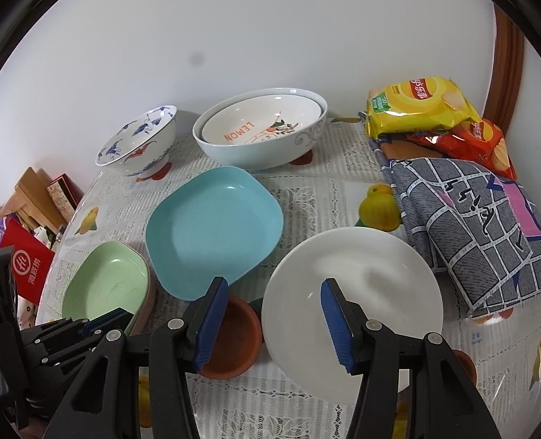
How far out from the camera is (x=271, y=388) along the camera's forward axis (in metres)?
0.139

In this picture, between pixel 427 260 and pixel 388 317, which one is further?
pixel 427 260

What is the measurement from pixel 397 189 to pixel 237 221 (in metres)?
0.183

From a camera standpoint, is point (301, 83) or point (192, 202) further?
point (301, 83)

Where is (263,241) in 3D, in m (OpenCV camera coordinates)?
(-0.007, 0.022, 0.214)

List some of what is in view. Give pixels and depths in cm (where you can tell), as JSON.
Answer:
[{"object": "brown saucer", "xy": [234, 344], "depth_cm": 14.9}, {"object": "small white bowl", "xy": [355, 298]}, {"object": "green plate", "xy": [107, 287], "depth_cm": 21.1}, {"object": "folded grey cloth", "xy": [475, 227]}]

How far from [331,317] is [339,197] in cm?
17.4

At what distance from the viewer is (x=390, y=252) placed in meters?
0.143

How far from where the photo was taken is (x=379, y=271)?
0.489 feet

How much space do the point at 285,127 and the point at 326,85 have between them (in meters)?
0.123

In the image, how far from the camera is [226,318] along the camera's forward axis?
16.3 cm

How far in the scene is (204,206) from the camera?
256mm

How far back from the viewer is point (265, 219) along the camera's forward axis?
8.86 inches

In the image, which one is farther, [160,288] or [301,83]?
[301,83]

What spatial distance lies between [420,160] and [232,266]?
241mm

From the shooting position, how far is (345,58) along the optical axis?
0.292m

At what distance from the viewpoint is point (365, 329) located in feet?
0.221

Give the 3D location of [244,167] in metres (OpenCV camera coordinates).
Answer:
(-0.032, -0.064, 0.266)
